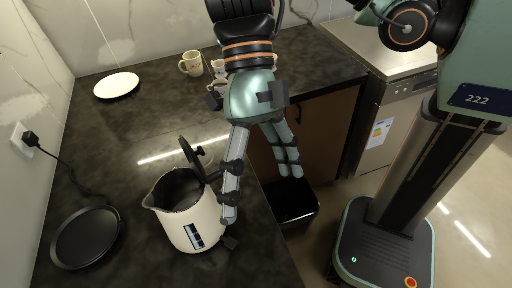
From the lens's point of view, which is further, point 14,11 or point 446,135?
point 14,11

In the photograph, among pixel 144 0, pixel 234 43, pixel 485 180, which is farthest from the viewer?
pixel 485 180

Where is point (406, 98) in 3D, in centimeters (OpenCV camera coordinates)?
(72.6, -22.0, 125.5)

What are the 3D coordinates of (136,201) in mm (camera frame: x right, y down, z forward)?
(-361, 174, 786)

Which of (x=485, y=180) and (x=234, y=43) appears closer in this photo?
(x=234, y=43)

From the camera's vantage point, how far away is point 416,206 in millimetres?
1068

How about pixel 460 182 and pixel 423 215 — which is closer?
pixel 423 215

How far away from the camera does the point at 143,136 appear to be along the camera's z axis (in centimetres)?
97.3

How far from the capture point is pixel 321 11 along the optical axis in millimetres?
1493

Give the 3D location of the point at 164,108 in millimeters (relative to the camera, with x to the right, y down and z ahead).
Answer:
(-379, -147, 1077)

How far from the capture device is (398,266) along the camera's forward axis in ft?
3.814

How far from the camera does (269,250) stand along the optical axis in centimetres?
66.0

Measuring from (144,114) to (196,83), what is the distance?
27.0cm

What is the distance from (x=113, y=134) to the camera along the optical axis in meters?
0.993

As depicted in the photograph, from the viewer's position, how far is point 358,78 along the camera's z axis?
113.1cm

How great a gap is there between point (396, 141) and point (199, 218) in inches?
53.10

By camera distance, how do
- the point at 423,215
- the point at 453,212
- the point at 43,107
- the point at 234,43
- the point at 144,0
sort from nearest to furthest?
1. the point at 234,43
2. the point at 43,107
3. the point at 423,215
4. the point at 144,0
5. the point at 453,212

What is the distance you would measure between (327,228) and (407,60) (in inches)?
39.24

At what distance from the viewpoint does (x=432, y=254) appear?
46.70 inches

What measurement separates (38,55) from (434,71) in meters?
1.673

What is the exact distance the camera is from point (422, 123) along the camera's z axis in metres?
0.805

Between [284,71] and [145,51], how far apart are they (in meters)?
0.712

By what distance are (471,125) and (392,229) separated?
69.3 centimetres
